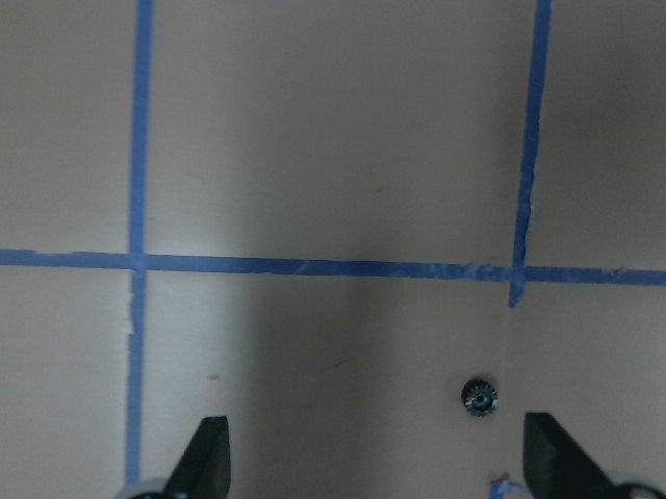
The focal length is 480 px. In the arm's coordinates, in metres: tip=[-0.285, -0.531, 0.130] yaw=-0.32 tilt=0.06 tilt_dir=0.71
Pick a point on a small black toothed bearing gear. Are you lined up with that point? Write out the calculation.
Small black toothed bearing gear: pixel (480, 399)
Going straight down, the gripper lands at: (349, 326)
Offset right in the image ~ 0.084 m
Offset up in the image ~ -0.050 m
Image right, in the arm's axes = (cos(yaw), sin(yaw)) = (cos(-0.32), sin(-0.32)) = (0.949, -0.315)
Image up, in the arm's axes = (-sin(yaw), cos(yaw)) = (0.315, 0.949)
Move = offset right * image right + offset up * image up = 0.084 * (0.949, -0.315) + (-0.050) * (0.315, 0.949) = (0.064, -0.074) m
Goal = tip + move = (-0.285, -0.531) + (0.064, -0.074) = (-0.221, -0.605) m
Distance to move = sqrt(0.064**2 + (-0.074)**2) = 0.098 m
Lined up (within 0.02 m)? 0.098 >= 0.02, so no
